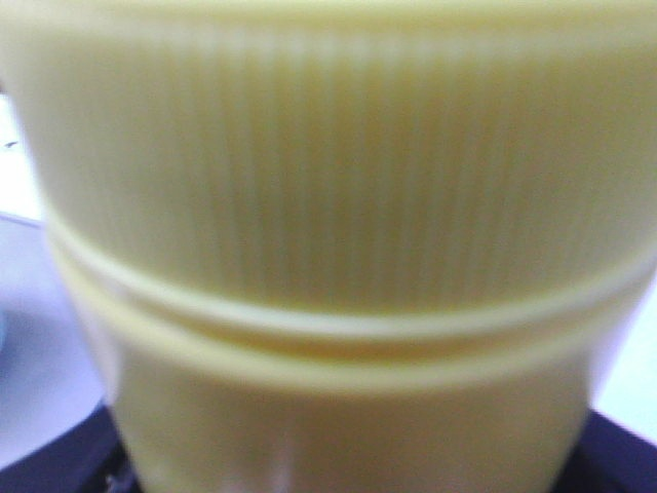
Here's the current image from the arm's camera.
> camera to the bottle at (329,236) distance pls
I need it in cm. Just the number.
6.2
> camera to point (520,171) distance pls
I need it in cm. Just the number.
6.2
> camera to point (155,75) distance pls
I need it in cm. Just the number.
6.2
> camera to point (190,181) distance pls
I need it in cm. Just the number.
6.3
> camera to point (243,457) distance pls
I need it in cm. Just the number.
7.0
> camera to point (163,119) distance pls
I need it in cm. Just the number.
6.3
